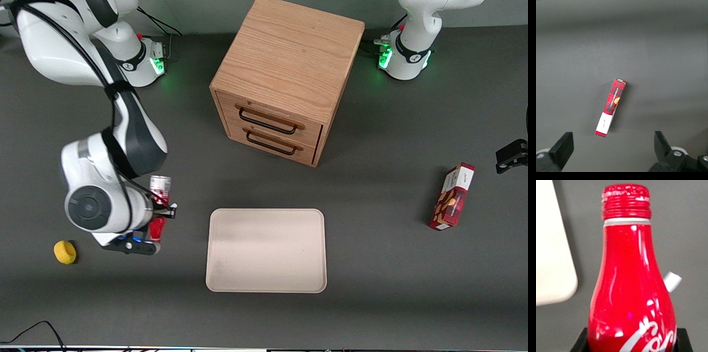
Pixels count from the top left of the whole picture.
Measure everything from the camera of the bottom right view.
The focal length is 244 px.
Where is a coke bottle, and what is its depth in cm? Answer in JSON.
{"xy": [631, 307], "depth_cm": 12.2}
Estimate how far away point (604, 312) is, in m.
0.125
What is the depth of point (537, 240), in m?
0.335
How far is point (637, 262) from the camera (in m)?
0.128
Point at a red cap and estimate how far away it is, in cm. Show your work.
Position in the image: (625, 201)
Edges: (602, 202), (649, 200)
Size in the image = sqrt((649 - 602)**2 + (202 - 200)**2) = 47 px
Actual size ~ 2.6 cm
Depth = focal length * actual size / size in the image = 244 * 2.6 / 47 = 13.5 cm
